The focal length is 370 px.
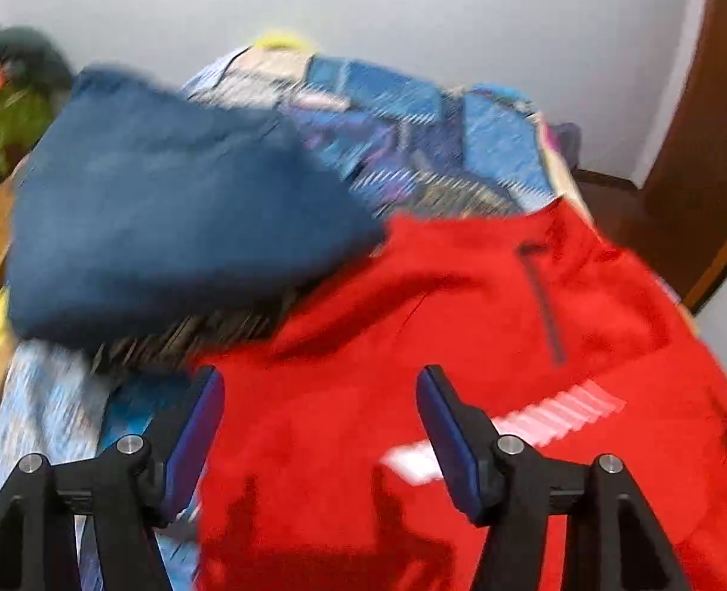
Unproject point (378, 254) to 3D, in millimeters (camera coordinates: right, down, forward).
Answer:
(10, -28, 247)

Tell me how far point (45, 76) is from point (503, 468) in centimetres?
163.4

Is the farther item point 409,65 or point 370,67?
point 409,65

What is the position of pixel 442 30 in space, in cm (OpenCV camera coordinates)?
(33.5, -99.8, 110.7)

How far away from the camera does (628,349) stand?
0.257 m

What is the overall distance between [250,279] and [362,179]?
239 mm

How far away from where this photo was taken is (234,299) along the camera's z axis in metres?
0.205

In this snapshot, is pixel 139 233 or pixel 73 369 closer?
pixel 139 233

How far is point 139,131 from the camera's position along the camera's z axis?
229mm

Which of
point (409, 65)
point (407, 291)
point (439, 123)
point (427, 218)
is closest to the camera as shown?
point (407, 291)

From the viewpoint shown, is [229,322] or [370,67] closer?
[229,322]

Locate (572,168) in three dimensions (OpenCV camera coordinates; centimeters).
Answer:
(89.4, -51.5, 129.1)

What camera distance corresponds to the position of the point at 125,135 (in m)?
0.219

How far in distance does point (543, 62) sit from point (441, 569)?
174.1cm

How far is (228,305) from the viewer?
212mm

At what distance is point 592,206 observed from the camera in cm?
157.6

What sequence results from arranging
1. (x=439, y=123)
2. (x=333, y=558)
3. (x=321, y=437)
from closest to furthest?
(x=333, y=558), (x=321, y=437), (x=439, y=123)

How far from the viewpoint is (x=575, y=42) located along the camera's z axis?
1.134 metres

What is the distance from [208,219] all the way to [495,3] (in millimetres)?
1487

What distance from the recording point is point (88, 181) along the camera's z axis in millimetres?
182

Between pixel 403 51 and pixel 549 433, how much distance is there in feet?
4.570

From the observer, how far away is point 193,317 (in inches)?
8.95

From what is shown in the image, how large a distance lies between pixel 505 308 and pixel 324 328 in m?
0.145
